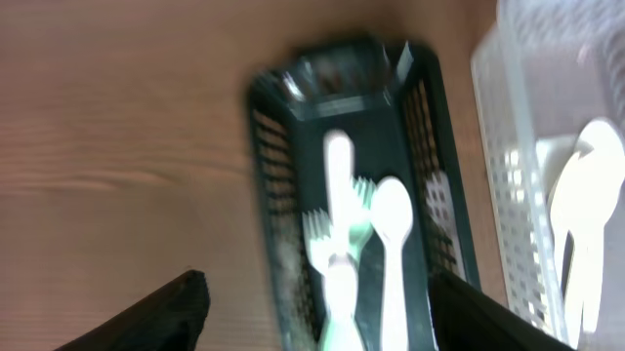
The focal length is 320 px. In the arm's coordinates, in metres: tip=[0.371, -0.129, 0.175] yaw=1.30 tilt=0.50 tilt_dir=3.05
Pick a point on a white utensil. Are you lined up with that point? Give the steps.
White utensil: at (392, 205)
Going straight down, the gripper lands at: (333, 221)
Offset right in the picture ≈ 0.050 m
Offset up in the picture ≈ 0.015 m
Picture right, in the arm's axes = (cos(yaw), sin(yaw)) = (cos(1.30), sin(1.30)) = (0.267, 0.964)
Picture up, in the arm's axes = (-sin(yaw), cos(yaw)) = (-0.964, 0.267)
Move = offset right * picture right + offset up * picture up = 0.050 * (0.267, 0.964) + 0.015 * (-0.964, 0.267) = (-0.001, 0.052) m
Goal = tip + move = (0.371, -0.129) + (-0.001, 0.052) = (0.370, -0.077) m
Distance to move = sqrt((-0.001)^2 + 0.052^2) = 0.052 m
Lined up (within 0.02 m)? 0.052 >= 0.02, so no
